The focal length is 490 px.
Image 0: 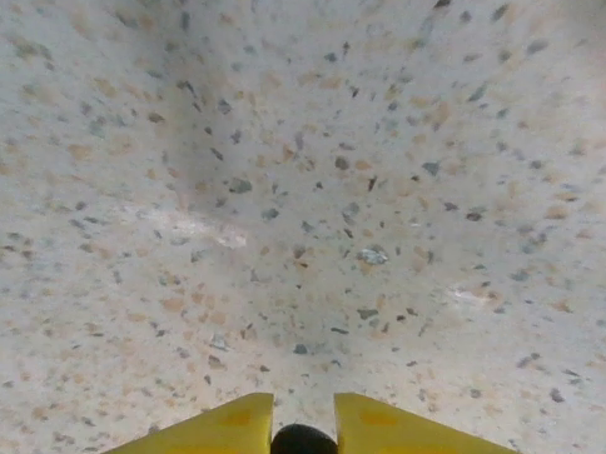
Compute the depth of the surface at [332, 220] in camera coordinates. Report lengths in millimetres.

97 millimetres

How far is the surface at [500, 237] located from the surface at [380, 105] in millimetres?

34 millimetres

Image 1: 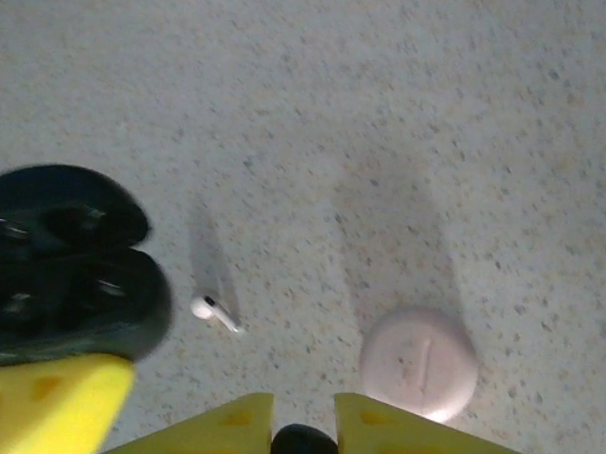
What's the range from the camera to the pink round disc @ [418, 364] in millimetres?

198 millimetres

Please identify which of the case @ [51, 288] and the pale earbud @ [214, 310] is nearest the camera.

the case

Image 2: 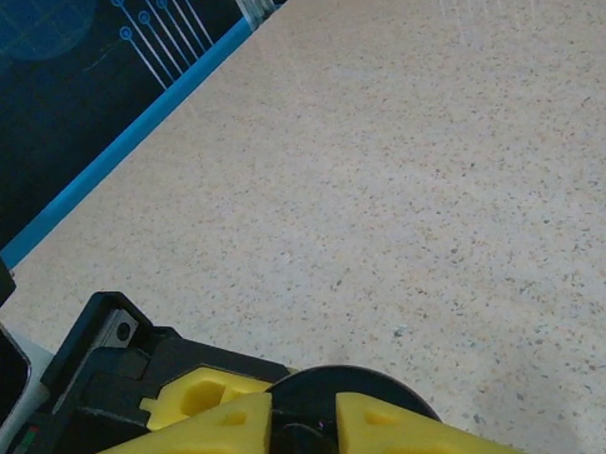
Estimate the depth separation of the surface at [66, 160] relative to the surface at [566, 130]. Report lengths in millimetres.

294 millimetres

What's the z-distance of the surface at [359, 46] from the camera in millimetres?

582 millimetres

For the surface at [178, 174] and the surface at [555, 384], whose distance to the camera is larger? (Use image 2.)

the surface at [178, 174]

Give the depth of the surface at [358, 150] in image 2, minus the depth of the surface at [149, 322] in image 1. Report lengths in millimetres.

353 millimetres

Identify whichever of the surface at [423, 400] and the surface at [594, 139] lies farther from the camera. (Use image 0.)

the surface at [423, 400]

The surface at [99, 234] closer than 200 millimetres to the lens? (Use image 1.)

yes

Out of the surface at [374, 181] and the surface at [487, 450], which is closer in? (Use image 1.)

the surface at [487, 450]

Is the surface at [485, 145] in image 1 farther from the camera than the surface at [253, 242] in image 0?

yes

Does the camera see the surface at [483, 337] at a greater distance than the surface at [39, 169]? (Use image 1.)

yes

